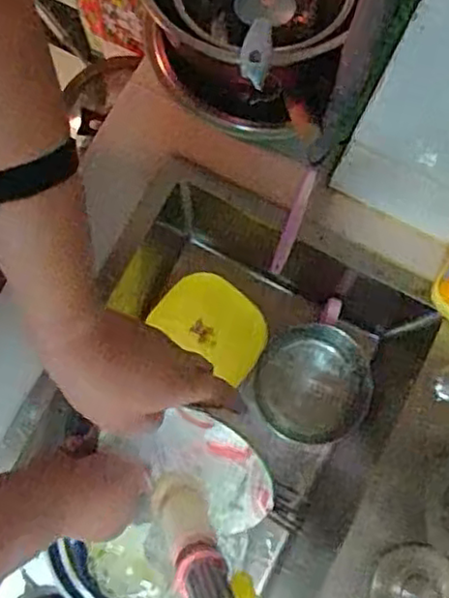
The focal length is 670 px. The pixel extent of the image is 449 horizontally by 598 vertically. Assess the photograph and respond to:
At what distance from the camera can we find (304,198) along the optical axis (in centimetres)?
71.2

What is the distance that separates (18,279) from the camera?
0.45 metres

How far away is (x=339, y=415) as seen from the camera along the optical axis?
0.83m

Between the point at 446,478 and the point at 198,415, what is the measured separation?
263mm

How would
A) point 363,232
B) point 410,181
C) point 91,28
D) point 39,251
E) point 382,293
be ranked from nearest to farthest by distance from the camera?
point 39,251 < point 410,181 < point 363,232 < point 382,293 < point 91,28

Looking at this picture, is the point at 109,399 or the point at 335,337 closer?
the point at 109,399

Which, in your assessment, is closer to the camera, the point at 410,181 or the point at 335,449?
the point at 410,181

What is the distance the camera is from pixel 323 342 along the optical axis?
0.85 m

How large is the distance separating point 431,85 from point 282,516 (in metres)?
0.55

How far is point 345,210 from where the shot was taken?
0.71 m

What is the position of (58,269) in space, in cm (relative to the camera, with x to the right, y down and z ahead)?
(-11.3, -2.1, 45.6)

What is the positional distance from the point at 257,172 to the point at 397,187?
153mm

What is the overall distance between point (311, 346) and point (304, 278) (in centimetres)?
9.2

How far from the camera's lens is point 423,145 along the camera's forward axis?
21.78 inches

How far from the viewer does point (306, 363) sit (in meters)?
0.85

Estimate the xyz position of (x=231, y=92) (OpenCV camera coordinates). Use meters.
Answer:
(0.007, -0.204, 0.647)

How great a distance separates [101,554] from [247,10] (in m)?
0.63

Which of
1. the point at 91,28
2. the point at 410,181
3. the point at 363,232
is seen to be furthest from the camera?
the point at 91,28

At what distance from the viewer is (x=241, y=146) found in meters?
0.72

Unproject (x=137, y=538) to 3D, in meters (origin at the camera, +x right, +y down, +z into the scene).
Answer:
(-0.101, 0.277, 0.814)

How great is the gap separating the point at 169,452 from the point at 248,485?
0.07 meters

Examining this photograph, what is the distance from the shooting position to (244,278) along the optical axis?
91.8cm

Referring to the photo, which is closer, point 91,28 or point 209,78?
point 209,78
